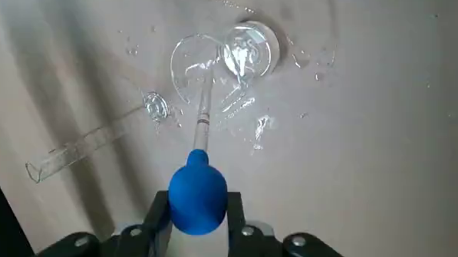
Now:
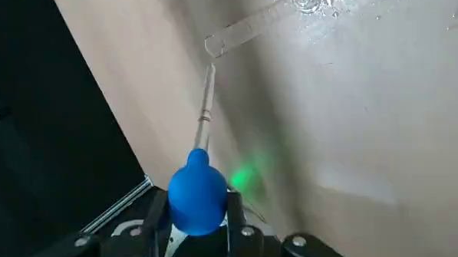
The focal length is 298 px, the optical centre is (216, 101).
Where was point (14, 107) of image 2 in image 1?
out of view
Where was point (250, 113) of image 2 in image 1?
[128, 204]
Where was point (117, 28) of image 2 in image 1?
[5, 110]
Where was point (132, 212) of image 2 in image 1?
out of view
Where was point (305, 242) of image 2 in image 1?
on the gripper
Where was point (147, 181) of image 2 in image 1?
out of view
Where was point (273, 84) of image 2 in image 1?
[143, 180]
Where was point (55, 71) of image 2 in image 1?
out of view
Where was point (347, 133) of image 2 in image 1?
hidden
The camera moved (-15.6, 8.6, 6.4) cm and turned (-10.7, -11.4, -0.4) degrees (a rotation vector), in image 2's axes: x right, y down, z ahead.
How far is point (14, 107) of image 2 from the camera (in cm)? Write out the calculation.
Same point in image 1: out of view, so can't triangulate
Estimated depth ≈ 124.6 cm
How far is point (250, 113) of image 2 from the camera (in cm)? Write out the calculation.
Same point in image 1: (128, 204)
Lens distortion: small
Without the rotation = (128, 204) rotated by (10.7, 11.4, 0.4) degrees = (192, 142)
Parallax in x = 192 - 250 = -58 px
Pixels from centre = 192 - 216 = -24 px
Depth = (focal length * move right - pixels from centre * move ahead) / parallax = (298 * (-15.6) - (-24) * 6.4) / (-58) = (-4648.8 - (-153.6)) / (-58) = -4495.2 / (-58) = 77.5 cm
